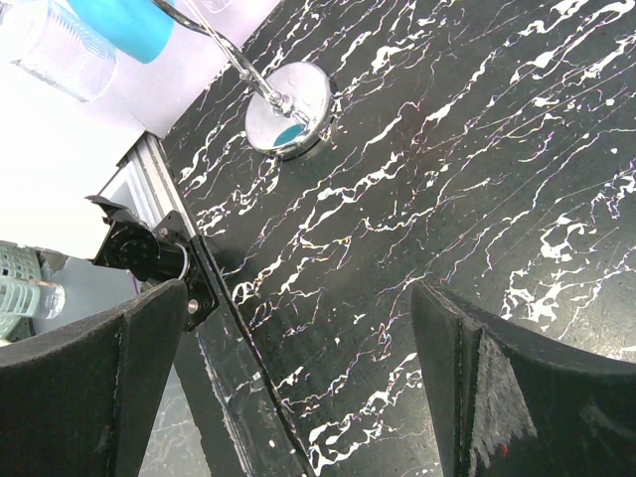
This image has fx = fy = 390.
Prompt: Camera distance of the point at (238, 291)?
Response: 51.7 centimeters

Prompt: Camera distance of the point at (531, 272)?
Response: 34.6 centimeters

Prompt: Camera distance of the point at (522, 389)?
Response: 7.2 centimeters

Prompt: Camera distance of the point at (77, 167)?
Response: 72.4 centimeters

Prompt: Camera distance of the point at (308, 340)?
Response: 44.3 centimeters

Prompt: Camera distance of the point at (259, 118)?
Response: 55.5 centimeters

